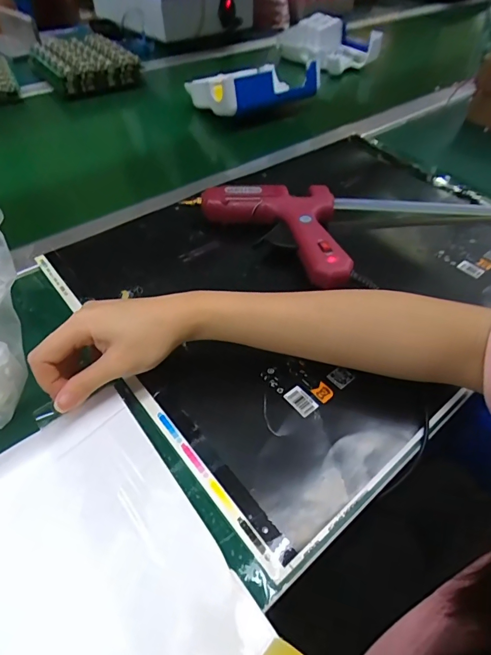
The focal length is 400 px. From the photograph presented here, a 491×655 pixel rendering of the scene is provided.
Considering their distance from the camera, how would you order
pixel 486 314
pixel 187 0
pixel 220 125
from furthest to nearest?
pixel 187 0 > pixel 220 125 > pixel 486 314

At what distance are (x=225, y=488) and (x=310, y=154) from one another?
0.497 meters

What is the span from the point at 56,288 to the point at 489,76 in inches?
27.76

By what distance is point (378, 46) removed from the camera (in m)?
0.805

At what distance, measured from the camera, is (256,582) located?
22.6cm

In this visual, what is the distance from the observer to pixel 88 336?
26.2cm

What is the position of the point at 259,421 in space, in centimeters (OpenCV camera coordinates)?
(1.0, 7.0, 29.3)

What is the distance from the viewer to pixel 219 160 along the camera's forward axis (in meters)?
0.676

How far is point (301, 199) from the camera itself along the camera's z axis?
1.420ft

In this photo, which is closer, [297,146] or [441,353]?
[441,353]

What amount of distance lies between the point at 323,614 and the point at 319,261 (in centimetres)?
32.4

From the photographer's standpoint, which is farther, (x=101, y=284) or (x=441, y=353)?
(x=101, y=284)

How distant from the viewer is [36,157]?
48.71 inches

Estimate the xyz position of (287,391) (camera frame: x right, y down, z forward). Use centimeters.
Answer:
(3.3, 5.0, 30.9)

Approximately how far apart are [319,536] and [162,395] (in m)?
0.146

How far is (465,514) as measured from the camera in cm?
41.5

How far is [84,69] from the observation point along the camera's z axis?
66.9 centimetres

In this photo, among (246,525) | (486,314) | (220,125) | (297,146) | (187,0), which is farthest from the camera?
(187,0)

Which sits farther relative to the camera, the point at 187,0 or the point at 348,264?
the point at 187,0

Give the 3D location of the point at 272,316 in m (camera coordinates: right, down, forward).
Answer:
(0.019, -0.008, 0.278)

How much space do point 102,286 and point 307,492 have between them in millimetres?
258

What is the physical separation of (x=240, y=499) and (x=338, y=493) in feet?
0.214

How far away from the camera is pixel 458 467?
0.441 m
